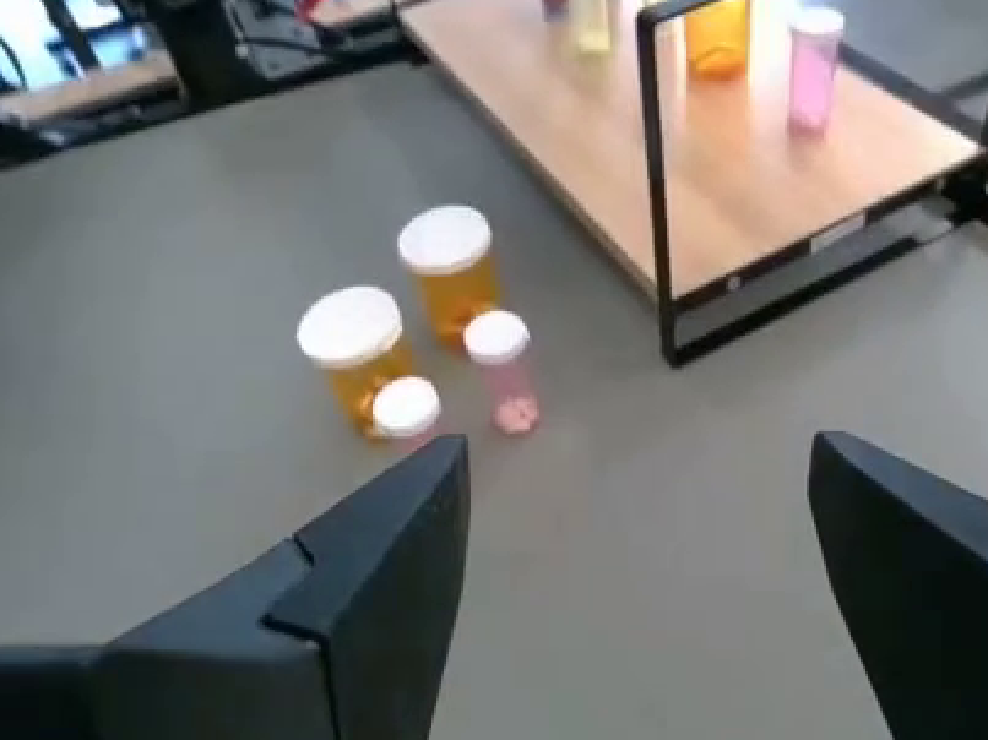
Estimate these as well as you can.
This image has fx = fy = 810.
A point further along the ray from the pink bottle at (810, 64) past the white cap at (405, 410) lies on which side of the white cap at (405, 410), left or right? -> left
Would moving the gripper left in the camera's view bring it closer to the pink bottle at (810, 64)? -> no
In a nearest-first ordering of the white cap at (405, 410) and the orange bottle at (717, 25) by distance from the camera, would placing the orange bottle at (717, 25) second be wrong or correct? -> correct
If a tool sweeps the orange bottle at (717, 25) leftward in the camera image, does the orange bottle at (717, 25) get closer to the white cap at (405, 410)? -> yes
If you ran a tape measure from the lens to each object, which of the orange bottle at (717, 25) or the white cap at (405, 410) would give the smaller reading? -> the white cap
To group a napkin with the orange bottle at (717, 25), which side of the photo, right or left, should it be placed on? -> right
